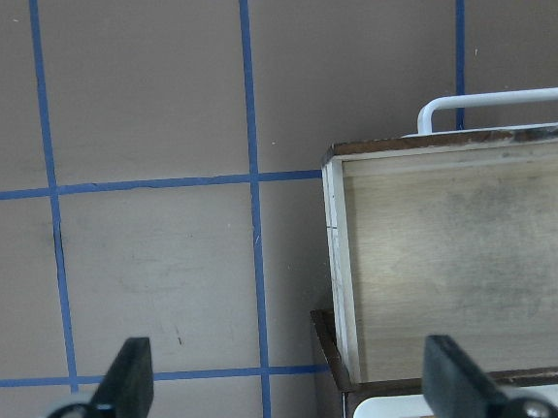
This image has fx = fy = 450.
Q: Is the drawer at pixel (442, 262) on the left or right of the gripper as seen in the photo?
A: Right
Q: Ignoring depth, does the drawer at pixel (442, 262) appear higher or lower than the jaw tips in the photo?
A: Higher
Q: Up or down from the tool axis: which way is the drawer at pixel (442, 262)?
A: Down
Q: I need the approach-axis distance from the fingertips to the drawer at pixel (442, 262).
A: Approximately 25.7 centimeters
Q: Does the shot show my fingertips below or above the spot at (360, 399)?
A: Above
